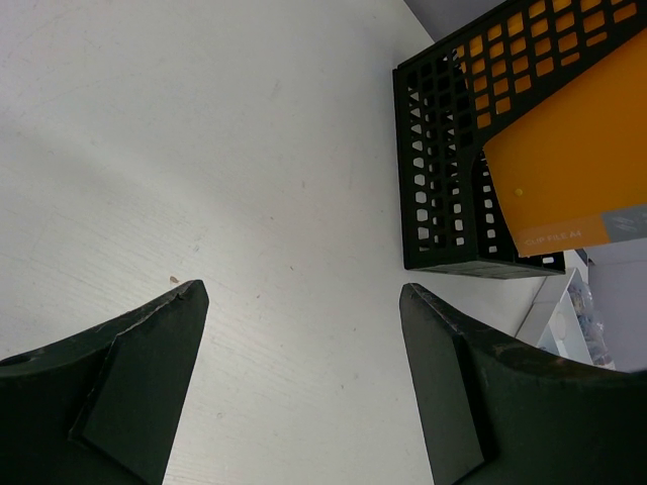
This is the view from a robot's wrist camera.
### What's the camera depth reading for the holder at [456, 172]? I need it in inches. Format: JSON
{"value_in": 17.9}

### Distance of the desk at [202, 151] from the lens? I need it in inches. Format: JSON
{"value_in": 12.3}

### Which is at less depth: the surface at [137, 80] or the surface at [21, 83]? Format: JSON
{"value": "surface at [21, 83]"}

### How far from the camera would you say the surface at [59, 87] is? I need it in inches. Format: JSON
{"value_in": 10.0}

### Find the distance between the desk at [202, 151] and the holder at [456, 172]. I need it in inches. Format: JSON
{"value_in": 11.3}

### what depth is the surface at [465, 385] at
I need it in inches. Format: JSON
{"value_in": 3.3}

